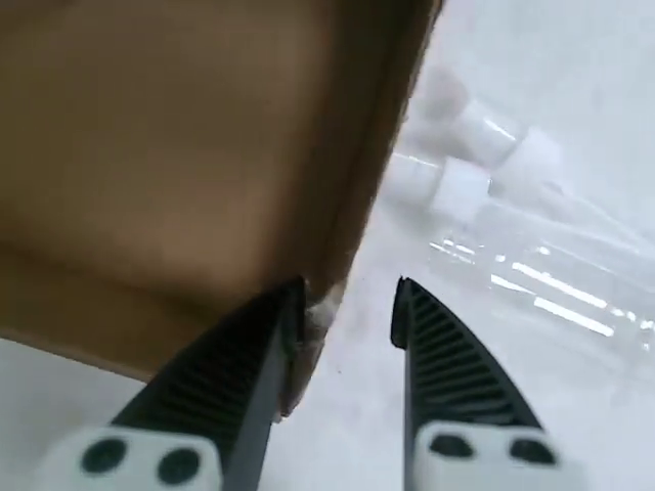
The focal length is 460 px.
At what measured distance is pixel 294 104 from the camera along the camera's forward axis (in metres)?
0.175

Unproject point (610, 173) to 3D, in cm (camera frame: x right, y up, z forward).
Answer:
(10.8, 2.9, 18.3)

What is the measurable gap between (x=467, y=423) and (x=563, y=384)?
0.462 feet

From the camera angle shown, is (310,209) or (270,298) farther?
(310,209)

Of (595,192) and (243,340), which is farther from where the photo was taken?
(595,192)

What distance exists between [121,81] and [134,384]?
12.5cm

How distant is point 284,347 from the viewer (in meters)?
0.124

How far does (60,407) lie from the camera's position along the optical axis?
0.201m

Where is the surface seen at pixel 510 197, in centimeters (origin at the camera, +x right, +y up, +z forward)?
(6.9, 1.9, 18.5)

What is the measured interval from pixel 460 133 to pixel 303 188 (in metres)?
0.064

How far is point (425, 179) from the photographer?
0.181 m

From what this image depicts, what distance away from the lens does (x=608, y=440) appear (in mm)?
207

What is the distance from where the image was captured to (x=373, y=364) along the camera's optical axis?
19.9 centimetres

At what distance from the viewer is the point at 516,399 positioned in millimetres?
90

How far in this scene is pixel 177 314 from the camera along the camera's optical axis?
7.18 inches

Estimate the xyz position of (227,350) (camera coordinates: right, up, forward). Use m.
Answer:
(-0.024, -0.024, 0.104)

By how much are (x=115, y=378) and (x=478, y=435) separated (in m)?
0.172

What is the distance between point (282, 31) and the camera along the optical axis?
169mm

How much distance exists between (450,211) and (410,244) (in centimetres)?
2.1

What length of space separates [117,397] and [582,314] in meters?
0.202

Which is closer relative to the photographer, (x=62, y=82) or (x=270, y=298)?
(x=270, y=298)
